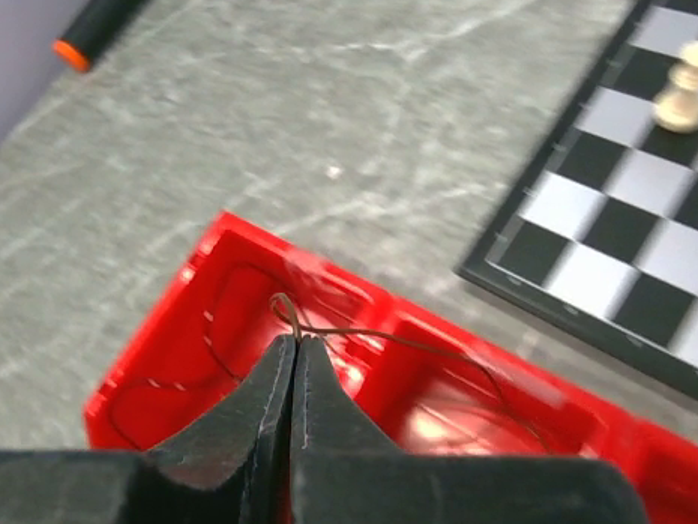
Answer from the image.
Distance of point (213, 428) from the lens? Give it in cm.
8.7 cm

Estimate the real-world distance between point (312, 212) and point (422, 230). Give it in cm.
8.2 cm

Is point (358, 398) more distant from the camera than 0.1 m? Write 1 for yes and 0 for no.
1

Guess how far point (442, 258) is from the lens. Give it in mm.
389 mm

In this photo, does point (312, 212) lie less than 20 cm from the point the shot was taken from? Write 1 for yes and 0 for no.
0

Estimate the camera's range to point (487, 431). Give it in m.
0.336 m

